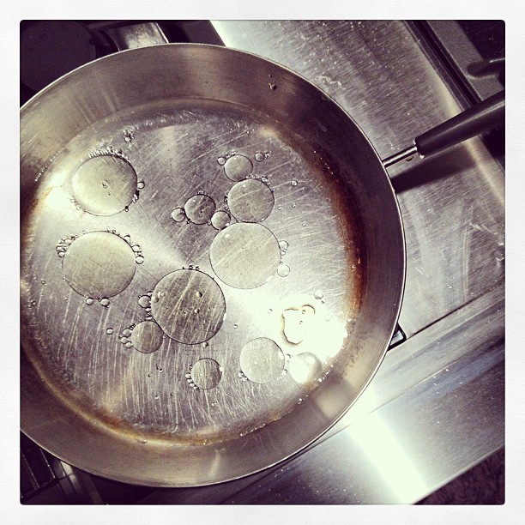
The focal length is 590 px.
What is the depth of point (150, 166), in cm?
42.9
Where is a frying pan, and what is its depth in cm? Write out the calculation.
Position in the image: (202, 263)
Edge pixels: (134, 479), (264, 61)
Apparent size = sqrt((264 - 134)^2 + (479 - 61)^2) = 438 px
Actual size: about 31.8 cm
Distance = focal length * actual size / apparent size = 590 * 31.8 / 438 = 42.8 cm
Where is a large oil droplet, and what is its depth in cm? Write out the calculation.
Position in the image: (99, 264)
Edge pixels: (62, 267), (135, 262)
Apparent size = sqrt((135 - 62)^2 + (267 - 262)^2) = 73 px
Actual size: about 5.3 cm
Distance = focal length * actual size / apparent size = 590 * 5.3 / 73 = 42.8 cm
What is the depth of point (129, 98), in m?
0.43
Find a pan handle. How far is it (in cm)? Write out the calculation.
Position in the image: (456, 129)
Edge pixels: (383, 165), (504, 105)
Apparent size = sqrt((504 - 383)^2 + (165 - 105)^2) = 135 px
Actual size: about 9.0 cm
Distance = focal length * actual size / apparent size = 590 * 9.0 / 135 = 39.3 cm
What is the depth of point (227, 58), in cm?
40.8
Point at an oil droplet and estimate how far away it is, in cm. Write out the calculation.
Position in the image: (185, 304)
Edge pixels: (164, 277), (213, 335)
Apparent size = sqrt((213 - 164)^2 + (335 - 277)^2) = 76 px
Actual size: about 5.5 cm
Distance = focal length * actual size / apparent size = 590 * 5.5 / 76 = 42.7 cm
